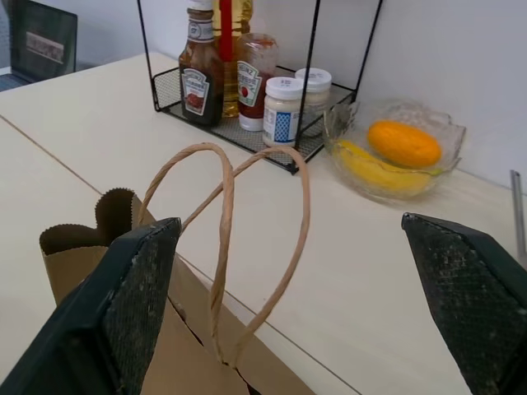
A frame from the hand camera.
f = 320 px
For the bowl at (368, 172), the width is 7.4 inches.
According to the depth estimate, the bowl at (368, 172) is 16.8 inches from the camera.
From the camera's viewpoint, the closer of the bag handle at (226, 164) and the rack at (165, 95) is the bag handle.
